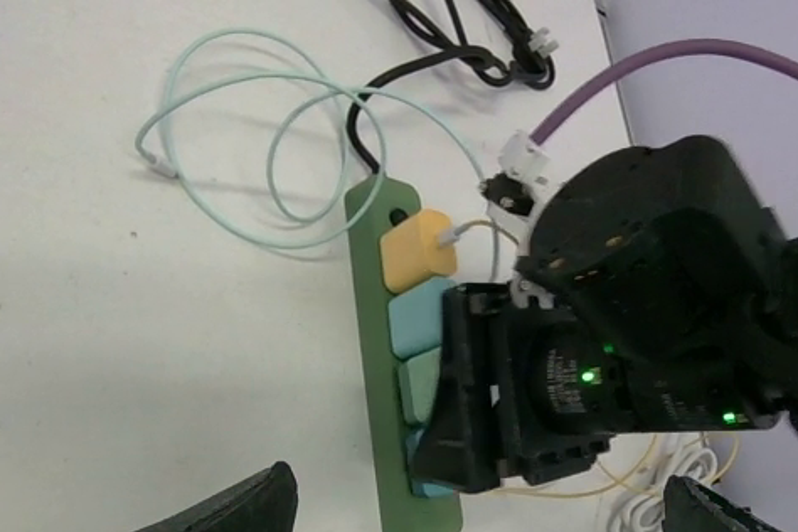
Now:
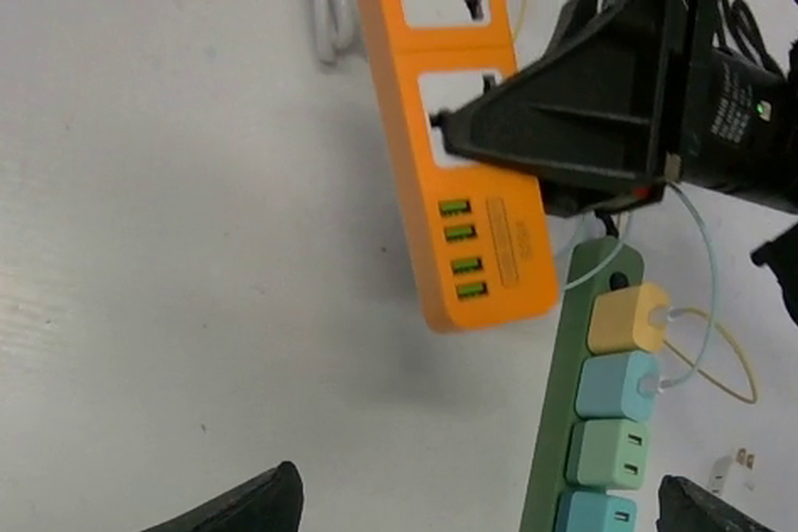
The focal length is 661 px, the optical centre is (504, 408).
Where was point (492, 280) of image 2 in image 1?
moved
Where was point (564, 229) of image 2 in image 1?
[333, 178]
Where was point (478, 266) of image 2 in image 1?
moved
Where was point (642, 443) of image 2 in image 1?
hidden
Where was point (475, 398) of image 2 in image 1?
[288, 368]
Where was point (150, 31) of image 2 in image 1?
out of view
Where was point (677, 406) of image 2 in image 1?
hidden
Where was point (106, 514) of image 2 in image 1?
out of view
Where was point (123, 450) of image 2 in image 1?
out of view
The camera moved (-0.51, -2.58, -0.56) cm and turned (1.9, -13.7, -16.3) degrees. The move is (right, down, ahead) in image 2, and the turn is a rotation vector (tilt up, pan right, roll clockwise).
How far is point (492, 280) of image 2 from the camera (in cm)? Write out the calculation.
Same point in image 1: it moved, so can't triangulate
Depth by eye ~ 24.4 cm
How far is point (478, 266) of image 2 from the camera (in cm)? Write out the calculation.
Same point in image 1: it moved, so can't triangulate
Depth by eye ~ 24.4 cm
